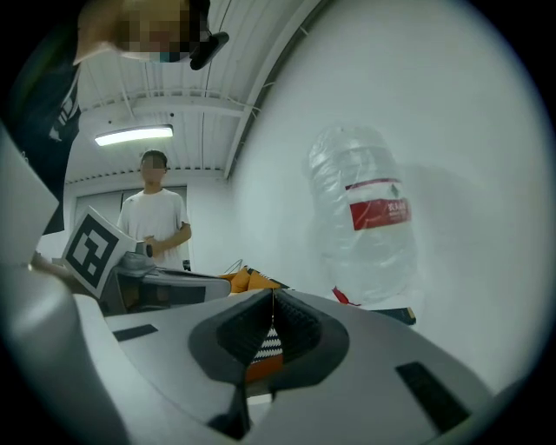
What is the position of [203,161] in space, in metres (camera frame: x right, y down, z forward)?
(-1.610, -1.350, 2.525)

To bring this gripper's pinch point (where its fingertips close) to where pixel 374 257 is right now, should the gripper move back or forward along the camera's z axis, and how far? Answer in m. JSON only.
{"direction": "forward", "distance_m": 0.117}

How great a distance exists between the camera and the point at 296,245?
36.64 inches

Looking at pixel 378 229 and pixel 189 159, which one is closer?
pixel 378 229

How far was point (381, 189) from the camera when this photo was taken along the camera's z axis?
0.22 metres

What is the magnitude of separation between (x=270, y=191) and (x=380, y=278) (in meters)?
1.14

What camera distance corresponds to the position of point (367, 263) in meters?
0.23

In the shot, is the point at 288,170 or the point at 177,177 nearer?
the point at 288,170

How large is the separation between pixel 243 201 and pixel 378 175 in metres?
2.00

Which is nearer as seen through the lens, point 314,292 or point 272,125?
point 314,292

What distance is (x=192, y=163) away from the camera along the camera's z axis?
249.8cm

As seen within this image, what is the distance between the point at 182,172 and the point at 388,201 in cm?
361.1

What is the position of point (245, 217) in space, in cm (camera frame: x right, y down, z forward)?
(-49.6, -7.6, 203.2)

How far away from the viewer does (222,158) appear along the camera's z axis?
2592 millimetres

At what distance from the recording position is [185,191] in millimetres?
2730

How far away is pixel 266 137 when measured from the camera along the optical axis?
1288 mm

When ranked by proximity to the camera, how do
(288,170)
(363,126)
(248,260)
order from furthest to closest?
(248,260), (288,170), (363,126)

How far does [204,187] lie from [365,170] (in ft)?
10.56

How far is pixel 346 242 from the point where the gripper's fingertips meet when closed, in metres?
0.22

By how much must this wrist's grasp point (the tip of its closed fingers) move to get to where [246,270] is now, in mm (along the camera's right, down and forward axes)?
(-437, 646, 1711)

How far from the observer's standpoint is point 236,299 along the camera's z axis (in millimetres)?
89

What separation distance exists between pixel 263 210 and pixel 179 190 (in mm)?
2617

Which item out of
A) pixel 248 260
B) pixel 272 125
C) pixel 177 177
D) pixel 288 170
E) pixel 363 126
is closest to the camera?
pixel 363 126

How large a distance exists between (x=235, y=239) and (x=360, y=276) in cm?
269.8

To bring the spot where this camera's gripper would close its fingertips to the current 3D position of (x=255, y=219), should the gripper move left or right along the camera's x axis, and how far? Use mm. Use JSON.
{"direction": "left", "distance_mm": 258}

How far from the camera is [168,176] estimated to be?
2467mm

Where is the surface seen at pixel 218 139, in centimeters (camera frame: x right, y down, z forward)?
(-104.4, -148.6, 201.1)
